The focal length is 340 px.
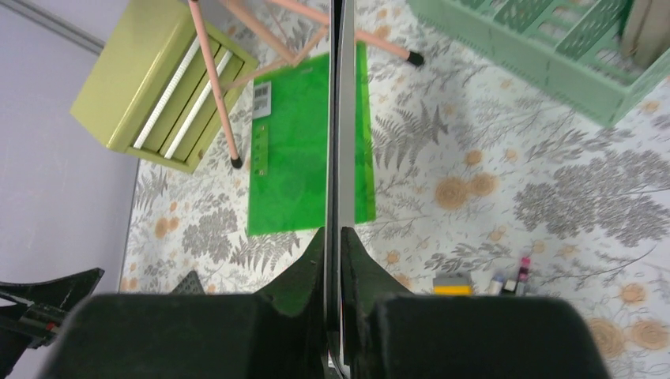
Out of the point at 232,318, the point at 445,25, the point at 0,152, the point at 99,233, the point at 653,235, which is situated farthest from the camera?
the point at 99,233

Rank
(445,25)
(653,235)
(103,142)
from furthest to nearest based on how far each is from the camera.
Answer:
1. (103,142)
2. (445,25)
3. (653,235)

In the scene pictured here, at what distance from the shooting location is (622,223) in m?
0.361

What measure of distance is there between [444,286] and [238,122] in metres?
0.505

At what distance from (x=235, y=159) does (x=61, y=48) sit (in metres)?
0.553

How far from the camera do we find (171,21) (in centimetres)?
55.8

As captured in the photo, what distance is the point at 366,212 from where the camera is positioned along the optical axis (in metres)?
0.509

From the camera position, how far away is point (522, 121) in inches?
17.03

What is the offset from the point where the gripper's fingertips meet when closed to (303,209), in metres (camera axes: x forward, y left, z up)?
(0.417, 0.056, -0.008)

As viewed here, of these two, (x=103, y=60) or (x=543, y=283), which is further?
(x=103, y=60)

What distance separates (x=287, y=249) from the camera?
1.855ft

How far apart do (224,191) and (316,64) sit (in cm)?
29.9

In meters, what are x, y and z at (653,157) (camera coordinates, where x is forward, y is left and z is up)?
(0.361, -0.336, 0.038)

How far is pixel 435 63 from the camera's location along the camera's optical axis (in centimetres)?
50.9

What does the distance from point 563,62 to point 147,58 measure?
0.600 metres

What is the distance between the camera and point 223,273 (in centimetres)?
62.4

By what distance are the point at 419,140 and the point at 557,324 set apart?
48.0cm

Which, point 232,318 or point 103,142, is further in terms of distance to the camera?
point 103,142

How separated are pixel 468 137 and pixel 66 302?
22.63 inches

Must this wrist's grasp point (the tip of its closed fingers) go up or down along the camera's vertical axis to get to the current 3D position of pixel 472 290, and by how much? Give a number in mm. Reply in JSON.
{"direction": "down", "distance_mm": 100}

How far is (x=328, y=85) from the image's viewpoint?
603 mm

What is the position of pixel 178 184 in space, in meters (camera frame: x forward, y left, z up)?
(0.745, 0.348, 0.020)

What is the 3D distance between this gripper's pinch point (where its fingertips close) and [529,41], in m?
0.347

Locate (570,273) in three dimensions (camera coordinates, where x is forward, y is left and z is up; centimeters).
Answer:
(37.4, -25.6, -8.9)

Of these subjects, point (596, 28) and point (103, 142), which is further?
point (103, 142)

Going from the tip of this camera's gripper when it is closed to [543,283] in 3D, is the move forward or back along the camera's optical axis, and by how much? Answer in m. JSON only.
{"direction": "forward", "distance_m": 0.235}

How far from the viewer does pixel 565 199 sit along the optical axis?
1.285ft
